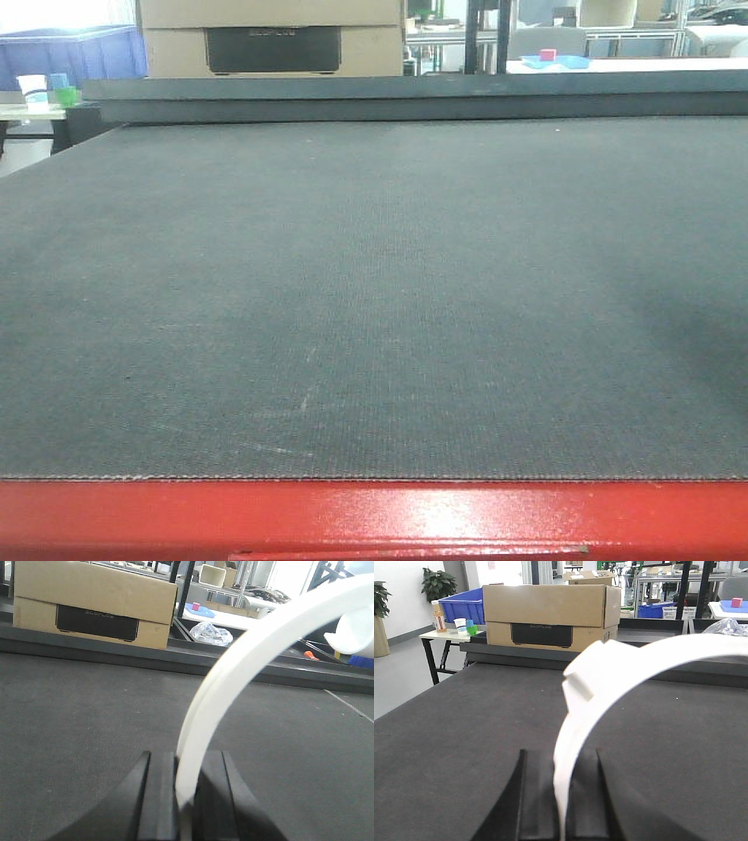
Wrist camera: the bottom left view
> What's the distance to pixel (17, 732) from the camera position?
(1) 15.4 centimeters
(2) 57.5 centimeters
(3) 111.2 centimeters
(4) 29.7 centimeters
2
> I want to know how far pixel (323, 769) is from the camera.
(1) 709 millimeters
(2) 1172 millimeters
1
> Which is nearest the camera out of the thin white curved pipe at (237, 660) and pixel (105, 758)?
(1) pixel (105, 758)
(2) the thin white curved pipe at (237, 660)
2
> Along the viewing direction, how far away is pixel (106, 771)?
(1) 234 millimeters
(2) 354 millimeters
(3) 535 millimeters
3
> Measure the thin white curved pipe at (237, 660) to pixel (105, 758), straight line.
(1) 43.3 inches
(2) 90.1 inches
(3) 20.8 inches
3
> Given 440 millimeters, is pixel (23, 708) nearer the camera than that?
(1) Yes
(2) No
2
